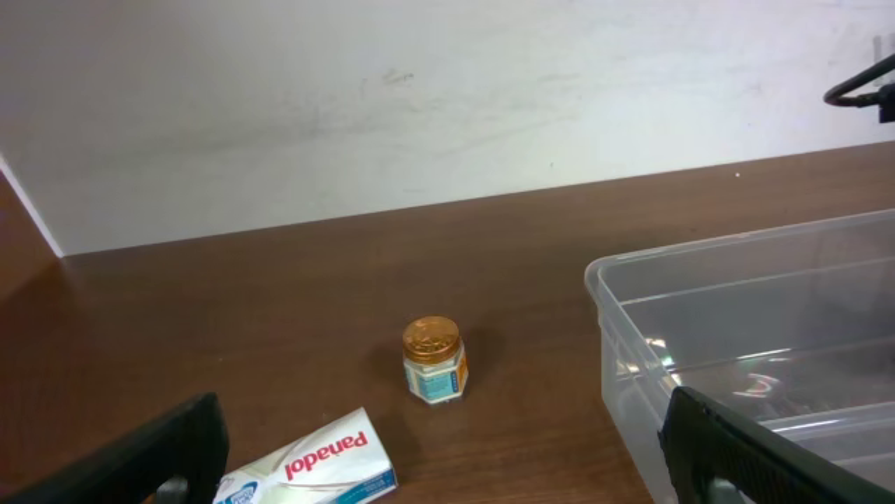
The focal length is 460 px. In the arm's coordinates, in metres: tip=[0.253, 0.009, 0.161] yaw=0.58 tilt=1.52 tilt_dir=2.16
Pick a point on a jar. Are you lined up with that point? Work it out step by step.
Jar: at (437, 371)
Spot straight below the gripper: below the image
Gap right in the image ≈ -0.025 m
Gap up in the image ≈ 0.163 m
Image right, in the arm's axes = (cos(yaw), sin(yaw)) = (cos(0.58), sin(0.58)) = (0.836, 0.548)
Image up, in the arm's axes = (-sin(yaw), cos(yaw)) = (-0.548, 0.836)
Move = gap right · image right + gap up · image up = -0.025 · (0.836, 0.548) + 0.163 · (-0.548, 0.836) = (-0.110, 0.123) m
Target = tip + move = (0.253, 0.009) + (-0.110, 0.123) = (0.143, 0.132) m
Length of the move = √((-0.110)² + 0.123²) = 0.165 m
Lined up (within 0.02 m)? 0.165 ≥ 0.02, so no
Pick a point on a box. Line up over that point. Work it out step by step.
Box: at (330, 468)
Spot straight below the gripper: below the image
Gap right in the image ≈ -0.085 m
Gap up in the image ≈ 0.100 m
Image right, in the arm's axes = (cos(yaw), sin(yaw)) = (cos(0.58), sin(0.58)) = (0.836, 0.548)
Image up, in the arm's axes = (-sin(yaw), cos(yaw)) = (-0.548, 0.836)
Move = gap right · image right + gap up · image up = -0.085 · (0.836, 0.548) + 0.100 · (-0.548, 0.836) = (-0.126, 0.037) m
Target = tip + move = (0.253, 0.009) + (-0.126, 0.037) = (0.127, 0.046) m
Length of the move = √((-0.126)² + 0.037²) = 0.131 m
Already lined up (within 0.02 m)? 0.131 ≥ 0.02, so no
